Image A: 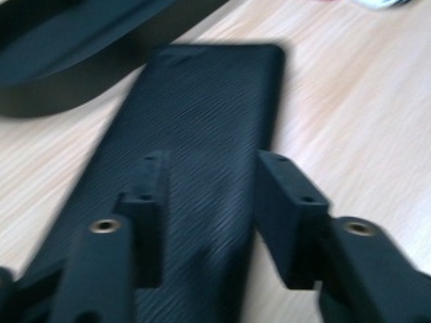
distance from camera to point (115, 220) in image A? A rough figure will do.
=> About 3 inches from the camera.
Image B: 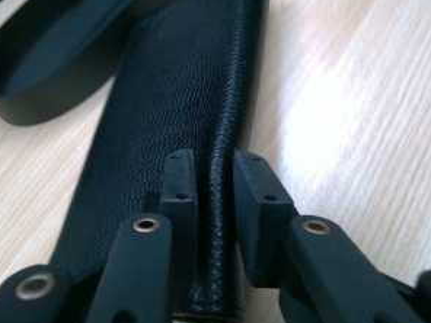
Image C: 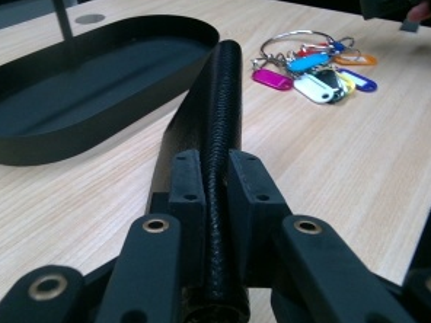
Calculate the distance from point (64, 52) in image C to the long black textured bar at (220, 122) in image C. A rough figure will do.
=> Roughly 11 inches.
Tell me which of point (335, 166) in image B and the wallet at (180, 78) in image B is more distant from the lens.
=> The wallet at (180, 78) in image B is further away.
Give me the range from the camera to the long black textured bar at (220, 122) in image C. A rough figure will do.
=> The long black textured bar at (220, 122) in image C sits about 6 inches away.
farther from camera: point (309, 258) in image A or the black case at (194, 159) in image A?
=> The more distant is the black case at (194, 159) in image A.
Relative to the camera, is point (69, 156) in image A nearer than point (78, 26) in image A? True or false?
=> true
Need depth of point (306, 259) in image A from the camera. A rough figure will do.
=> 3 inches from the camera.
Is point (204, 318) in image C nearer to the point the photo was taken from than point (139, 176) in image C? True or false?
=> true
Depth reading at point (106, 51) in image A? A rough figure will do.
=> 8 inches.
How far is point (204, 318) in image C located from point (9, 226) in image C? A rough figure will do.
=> My estimate is 7 inches.
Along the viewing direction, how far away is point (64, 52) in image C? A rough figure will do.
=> I'd estimate 14 inches.
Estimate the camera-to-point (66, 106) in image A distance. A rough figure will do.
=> Roughly 8 inches.
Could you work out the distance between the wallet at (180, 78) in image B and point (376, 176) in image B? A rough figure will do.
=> That's roughly 4 inches.
